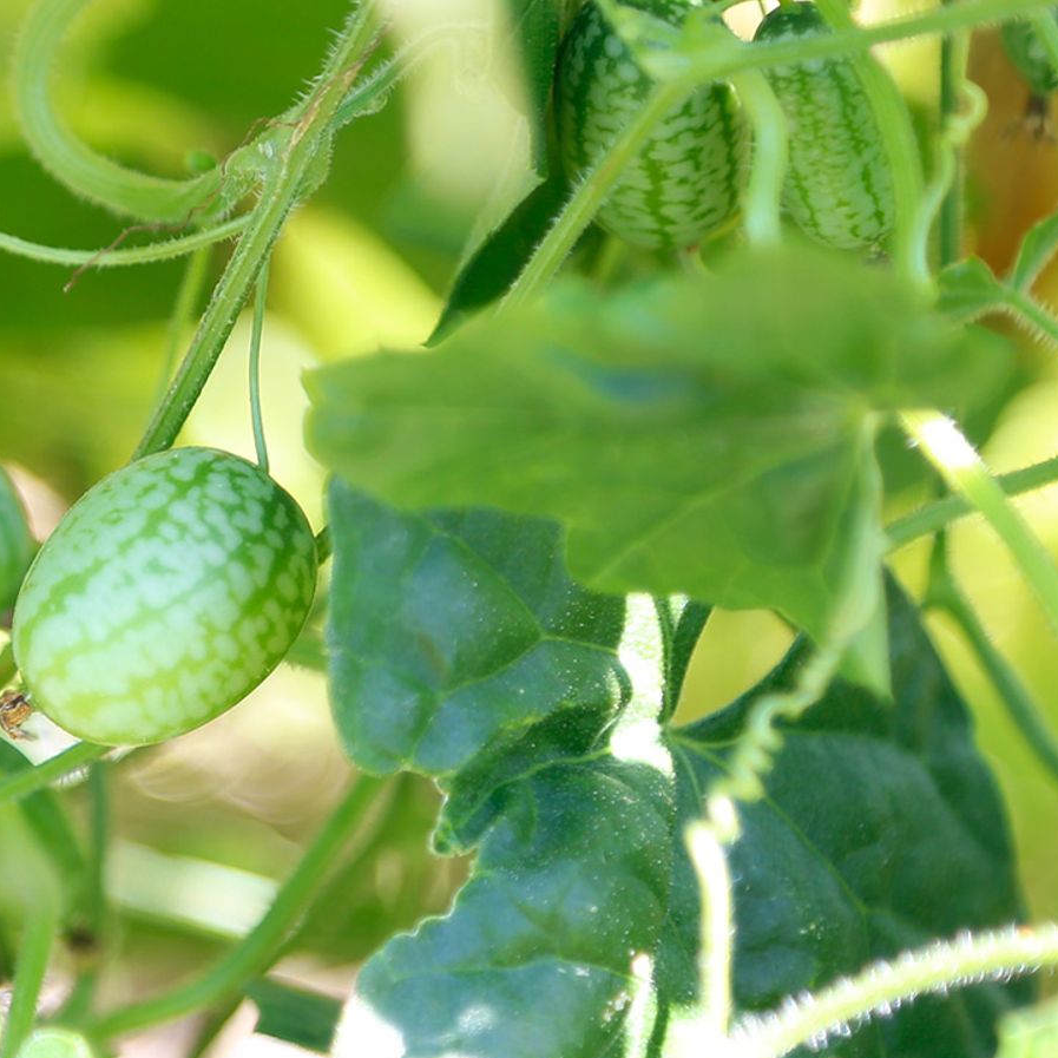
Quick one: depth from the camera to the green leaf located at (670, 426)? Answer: approximately 21 cm
